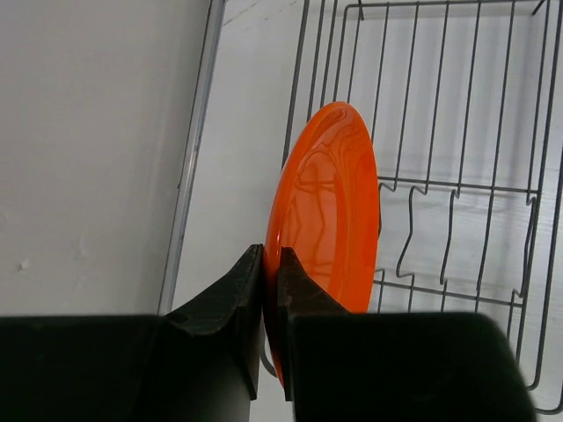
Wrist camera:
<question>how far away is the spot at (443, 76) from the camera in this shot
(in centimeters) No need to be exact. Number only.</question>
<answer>37</answer>
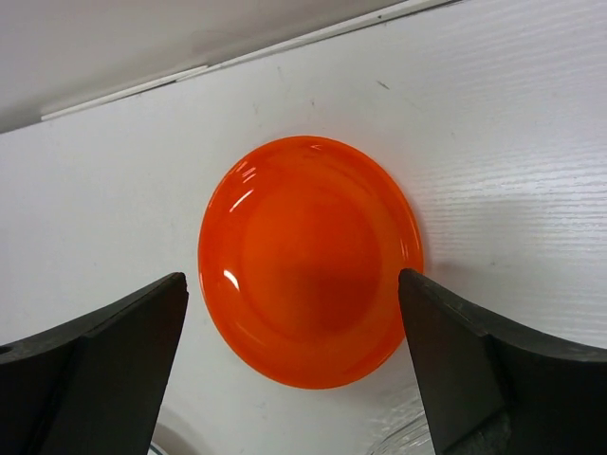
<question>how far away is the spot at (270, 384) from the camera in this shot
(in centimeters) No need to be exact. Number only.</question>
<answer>25</answer>
